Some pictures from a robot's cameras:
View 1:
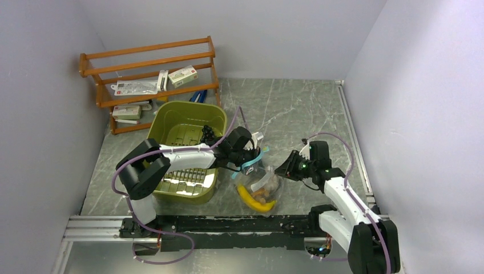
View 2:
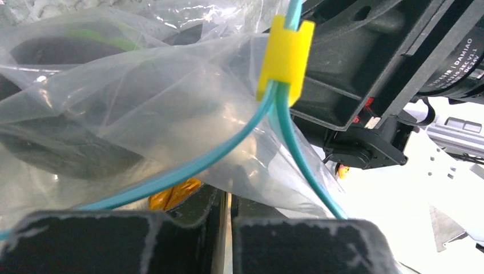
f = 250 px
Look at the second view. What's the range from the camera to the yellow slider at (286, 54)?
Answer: 75 mm
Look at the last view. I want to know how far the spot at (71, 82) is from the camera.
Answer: 124 mm
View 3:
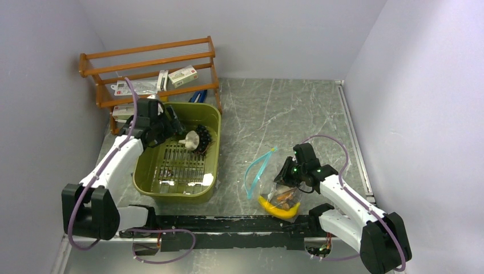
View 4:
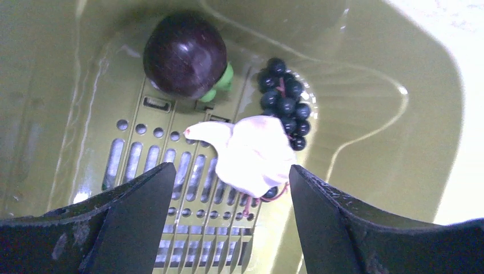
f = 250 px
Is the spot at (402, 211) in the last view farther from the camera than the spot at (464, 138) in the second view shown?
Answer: Nope
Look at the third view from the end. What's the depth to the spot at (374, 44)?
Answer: 128 mm
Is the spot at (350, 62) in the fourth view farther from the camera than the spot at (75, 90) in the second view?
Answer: Yep
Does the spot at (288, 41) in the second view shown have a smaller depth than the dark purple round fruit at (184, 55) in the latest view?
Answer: Yep
